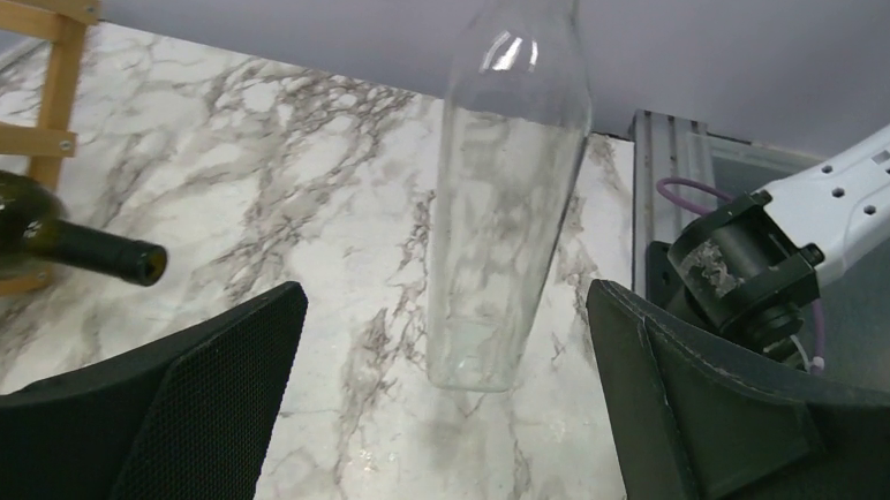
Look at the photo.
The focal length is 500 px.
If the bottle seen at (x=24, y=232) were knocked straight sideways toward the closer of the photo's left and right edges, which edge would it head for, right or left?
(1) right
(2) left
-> (2) left
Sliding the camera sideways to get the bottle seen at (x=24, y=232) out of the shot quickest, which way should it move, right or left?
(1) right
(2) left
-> (1) right
